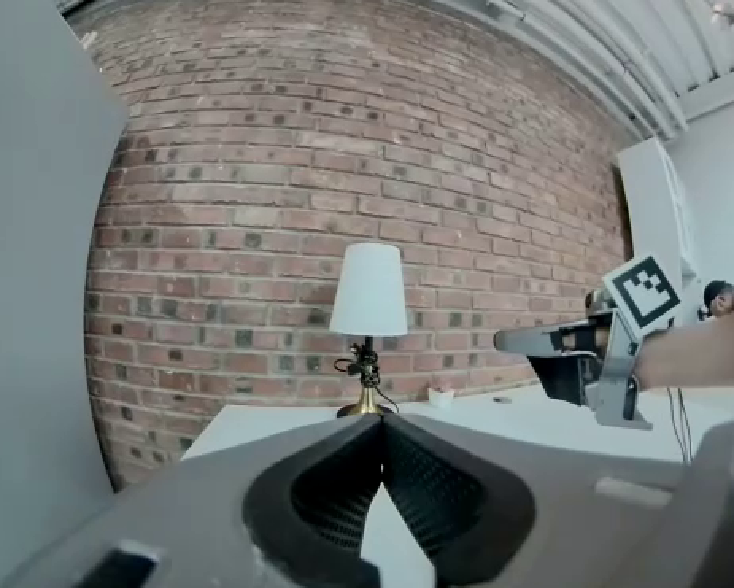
Tell me the distance from the camera to the spot at (434, 240). (in cm) Leave out the unit.
64.4
Out of the spot at (272, 404) and the spot at (413, 161), which is closer in?
spot at (272, 404)
Please compare the spot at (469, 302) and the spot at (297, 221) and say which is nearer to the camera.
spot at (297, 221)
Depth reading at the spot at (421, 290) in cm? Leave out the unit.
63.1
More than 28 centimetres between the camera and the spot at (200, 186)?
yes
What is the distance between the spot at (297, 221) and the spot at (434, 240), measured point to point in cm? Leave out the unit.
36.7
